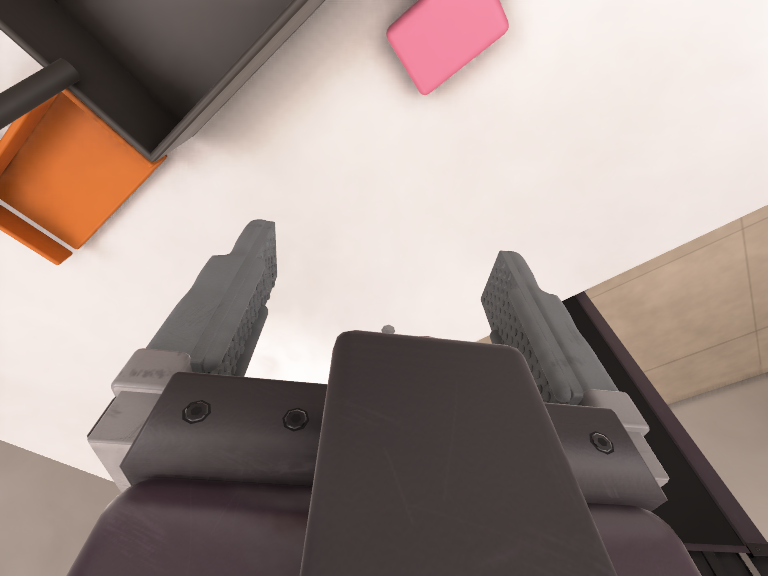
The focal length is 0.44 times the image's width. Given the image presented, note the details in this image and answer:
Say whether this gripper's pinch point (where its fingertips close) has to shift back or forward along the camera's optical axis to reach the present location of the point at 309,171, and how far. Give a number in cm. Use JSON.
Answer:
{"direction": "forward", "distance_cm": 14.8}

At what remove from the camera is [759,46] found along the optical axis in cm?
25.4

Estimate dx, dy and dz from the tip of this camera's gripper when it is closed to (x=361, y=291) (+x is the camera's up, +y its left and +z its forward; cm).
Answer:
(-1.5, 2.5, 23.0)

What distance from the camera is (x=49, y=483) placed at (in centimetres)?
150.3

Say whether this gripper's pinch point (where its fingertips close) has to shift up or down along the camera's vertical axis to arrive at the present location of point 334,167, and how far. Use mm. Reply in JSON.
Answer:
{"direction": "up", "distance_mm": 92}

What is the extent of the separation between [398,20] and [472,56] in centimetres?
5.3

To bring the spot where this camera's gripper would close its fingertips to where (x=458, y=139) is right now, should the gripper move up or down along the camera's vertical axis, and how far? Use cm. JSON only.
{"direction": "up", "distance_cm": 11.1}

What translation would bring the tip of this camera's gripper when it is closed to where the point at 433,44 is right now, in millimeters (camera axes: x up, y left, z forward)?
(148, -31, 74)

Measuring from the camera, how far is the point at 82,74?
8.62 inches

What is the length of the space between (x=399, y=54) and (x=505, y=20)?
69 mm

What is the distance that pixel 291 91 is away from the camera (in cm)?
26.9

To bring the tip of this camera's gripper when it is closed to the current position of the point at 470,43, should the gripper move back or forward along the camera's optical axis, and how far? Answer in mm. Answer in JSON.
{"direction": "forward", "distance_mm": 74}

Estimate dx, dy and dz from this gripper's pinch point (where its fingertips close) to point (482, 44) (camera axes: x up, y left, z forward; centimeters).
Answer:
(14.8, -6.3, 7.4)

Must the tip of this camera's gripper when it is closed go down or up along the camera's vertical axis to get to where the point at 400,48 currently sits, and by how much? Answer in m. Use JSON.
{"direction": "up", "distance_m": 0.146}

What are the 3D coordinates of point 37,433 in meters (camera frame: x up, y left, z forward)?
(-0.228, 0.542, 0.556)

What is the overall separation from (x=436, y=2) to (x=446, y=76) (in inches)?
1.61

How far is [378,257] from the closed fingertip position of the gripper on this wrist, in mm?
204

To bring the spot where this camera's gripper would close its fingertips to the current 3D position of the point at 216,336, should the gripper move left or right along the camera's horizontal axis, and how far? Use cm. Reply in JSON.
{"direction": "left", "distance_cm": 4.4}

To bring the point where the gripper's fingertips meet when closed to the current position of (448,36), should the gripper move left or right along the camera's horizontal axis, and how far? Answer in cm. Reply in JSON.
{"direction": "right", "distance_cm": 4.1}

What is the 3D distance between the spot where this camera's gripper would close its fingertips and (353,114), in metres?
0.176
